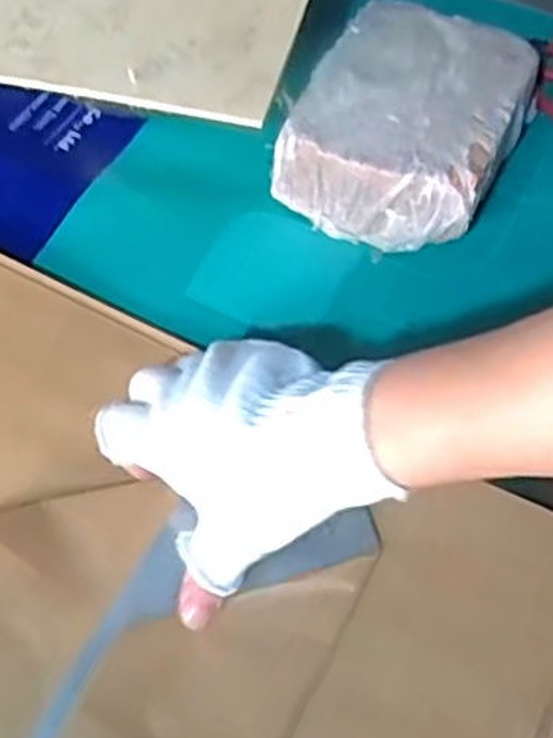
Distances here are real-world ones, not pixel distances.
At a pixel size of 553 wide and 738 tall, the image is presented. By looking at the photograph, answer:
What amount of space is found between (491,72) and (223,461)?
28.8 cm

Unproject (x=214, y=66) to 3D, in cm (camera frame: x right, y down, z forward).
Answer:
(-3.5, -16.9, 50.8)

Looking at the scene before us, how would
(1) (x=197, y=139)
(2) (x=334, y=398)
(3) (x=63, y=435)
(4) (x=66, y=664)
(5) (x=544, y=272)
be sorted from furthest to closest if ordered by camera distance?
(1) (x=197, y=139) → (5) (x=544, y=272) → (3) (x=63, y=435) → (4) (x=66, y=664) → (2) (x=334, y=398)

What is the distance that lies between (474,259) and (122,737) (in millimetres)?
316

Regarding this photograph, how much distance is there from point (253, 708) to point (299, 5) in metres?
0.38

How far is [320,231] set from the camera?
1.795ft

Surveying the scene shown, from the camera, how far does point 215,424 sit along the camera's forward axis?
0.41 m

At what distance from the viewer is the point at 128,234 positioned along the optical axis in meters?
0.55

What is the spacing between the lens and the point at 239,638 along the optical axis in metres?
0.42

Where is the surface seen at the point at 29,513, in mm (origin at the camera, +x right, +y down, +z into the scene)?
(-120, 70, 445)

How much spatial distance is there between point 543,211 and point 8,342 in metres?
0.32

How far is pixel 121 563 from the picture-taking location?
451mm

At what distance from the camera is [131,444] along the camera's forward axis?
1.426 feet

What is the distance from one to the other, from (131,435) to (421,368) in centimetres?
14.4

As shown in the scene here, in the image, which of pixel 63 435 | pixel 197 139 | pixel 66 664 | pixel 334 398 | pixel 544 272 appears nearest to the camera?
pixel 334 398

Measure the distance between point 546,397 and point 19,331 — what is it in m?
0.29

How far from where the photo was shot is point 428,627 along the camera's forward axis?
43.3 cm

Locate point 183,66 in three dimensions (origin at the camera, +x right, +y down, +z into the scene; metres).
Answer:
(-0.052, -0.169, 0.509)

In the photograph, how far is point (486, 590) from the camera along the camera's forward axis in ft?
1.44

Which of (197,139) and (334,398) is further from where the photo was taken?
(197,139)

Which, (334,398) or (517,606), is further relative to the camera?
(517,606)

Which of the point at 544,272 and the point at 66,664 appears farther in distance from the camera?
the point at 544,272

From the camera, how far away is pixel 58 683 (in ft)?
1.38
